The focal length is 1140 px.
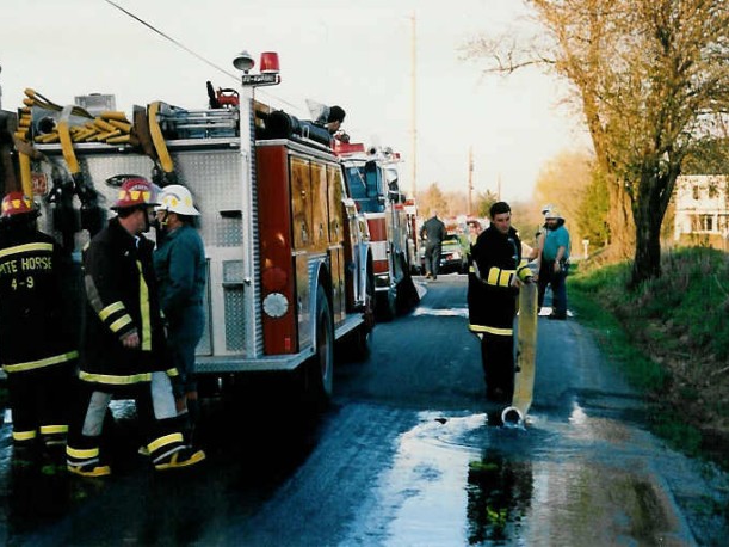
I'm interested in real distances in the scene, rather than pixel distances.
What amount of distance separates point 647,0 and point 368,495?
49.0ft

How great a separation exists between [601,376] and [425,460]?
5.01 meters

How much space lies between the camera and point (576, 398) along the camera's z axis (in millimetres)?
11122

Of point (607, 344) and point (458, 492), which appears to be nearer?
point (458, 492)

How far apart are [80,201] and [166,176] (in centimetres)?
77

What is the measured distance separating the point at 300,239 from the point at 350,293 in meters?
3.33

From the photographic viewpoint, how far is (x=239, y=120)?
8.93 meters

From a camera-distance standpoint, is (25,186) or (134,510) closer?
(134,510)

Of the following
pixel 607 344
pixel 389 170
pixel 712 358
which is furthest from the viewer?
pixel 389 170

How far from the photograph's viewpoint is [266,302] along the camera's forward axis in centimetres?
906

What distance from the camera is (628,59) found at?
20575 mm

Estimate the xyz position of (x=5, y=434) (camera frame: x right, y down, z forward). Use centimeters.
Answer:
(-300, 134, 948)

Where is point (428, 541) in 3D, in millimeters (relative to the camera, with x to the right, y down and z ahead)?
(345, 1434, 6096)

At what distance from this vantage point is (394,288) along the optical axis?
64.9ft

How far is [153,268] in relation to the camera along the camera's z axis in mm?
7945

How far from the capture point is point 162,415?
788 centimetres

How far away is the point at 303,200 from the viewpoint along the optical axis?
9.73 meters

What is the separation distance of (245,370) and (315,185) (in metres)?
2.19

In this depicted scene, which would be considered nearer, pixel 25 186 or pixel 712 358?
pixel 25 186

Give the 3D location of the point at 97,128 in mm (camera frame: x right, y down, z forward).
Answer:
(-2135, -1158, 9082)

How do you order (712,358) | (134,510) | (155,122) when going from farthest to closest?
1. (712,358)
2. (155,122)
3. (134,510)

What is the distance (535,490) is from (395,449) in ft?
5.19

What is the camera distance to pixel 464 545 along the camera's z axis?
602 centimetres
